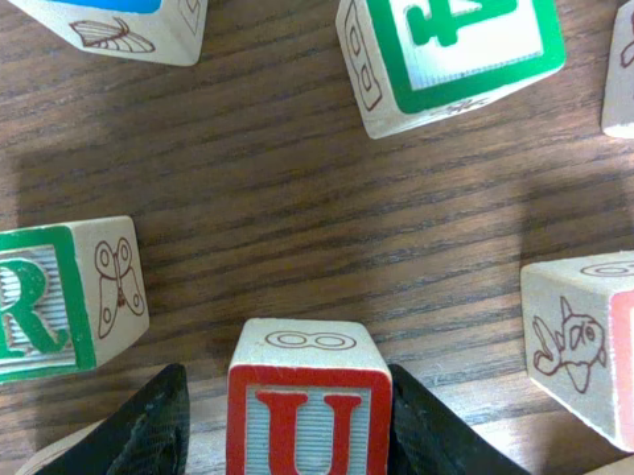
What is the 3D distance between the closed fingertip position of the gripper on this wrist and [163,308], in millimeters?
35

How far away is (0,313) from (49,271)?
0.012m

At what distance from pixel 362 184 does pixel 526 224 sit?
0.135 ft

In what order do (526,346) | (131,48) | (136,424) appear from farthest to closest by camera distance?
(526,346) > (131,48) > (136,424)

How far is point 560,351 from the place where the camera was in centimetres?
9.6

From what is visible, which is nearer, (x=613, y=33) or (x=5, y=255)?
(x=5, y=255)

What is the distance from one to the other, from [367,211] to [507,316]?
0.143 ft

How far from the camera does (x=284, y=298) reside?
0.349ft

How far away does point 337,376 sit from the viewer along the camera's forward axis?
0.079 m

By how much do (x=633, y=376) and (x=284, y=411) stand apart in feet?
0.206

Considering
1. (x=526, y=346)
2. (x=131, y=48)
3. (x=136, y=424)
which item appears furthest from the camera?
(x=526, y=346)

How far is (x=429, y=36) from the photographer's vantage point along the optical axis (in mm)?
74

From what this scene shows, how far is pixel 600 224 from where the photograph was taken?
0.360 ft

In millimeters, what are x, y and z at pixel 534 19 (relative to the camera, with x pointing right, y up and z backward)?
(36, 36, -74)

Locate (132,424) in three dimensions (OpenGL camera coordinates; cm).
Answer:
(-2.9, -2.9, -6.4)

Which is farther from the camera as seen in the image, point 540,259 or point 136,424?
point 540,259

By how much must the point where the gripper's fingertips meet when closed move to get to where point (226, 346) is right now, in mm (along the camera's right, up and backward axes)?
(-13, 6, -12)

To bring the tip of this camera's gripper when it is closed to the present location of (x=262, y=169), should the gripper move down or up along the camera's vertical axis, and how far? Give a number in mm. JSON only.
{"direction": "up", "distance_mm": 50}

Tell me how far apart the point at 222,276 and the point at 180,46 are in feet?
0.174

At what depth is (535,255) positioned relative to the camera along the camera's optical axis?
0.359 ft

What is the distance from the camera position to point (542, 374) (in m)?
0.105

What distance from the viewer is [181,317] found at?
0.105 m

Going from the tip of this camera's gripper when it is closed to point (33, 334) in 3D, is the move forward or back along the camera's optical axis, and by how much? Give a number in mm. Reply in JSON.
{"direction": "back", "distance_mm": 21}

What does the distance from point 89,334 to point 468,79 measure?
8.0 centimetres

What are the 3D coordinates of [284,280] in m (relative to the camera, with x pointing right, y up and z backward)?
(-0.008, -0.011, -0.106)

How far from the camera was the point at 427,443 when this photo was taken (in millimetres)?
67

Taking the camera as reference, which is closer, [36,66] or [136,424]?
[136,424]
